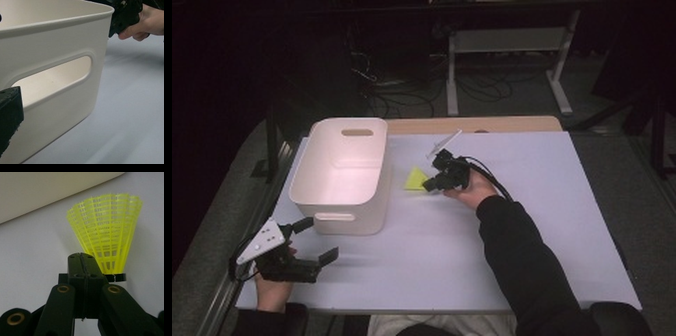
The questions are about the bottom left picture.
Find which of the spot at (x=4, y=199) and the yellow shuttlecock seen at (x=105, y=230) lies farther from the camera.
the spot at (x=4, y=199)
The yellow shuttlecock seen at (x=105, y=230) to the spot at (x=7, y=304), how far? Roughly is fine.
11 centimetres
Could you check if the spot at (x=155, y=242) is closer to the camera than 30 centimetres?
yes
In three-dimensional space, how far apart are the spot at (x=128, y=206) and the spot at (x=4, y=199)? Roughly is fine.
11 centimetres
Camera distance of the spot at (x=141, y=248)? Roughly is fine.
16 centimetres
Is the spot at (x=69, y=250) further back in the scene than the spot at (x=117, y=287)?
yes
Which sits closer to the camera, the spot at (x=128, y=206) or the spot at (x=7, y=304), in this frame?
the spot at (x=128, y=206)
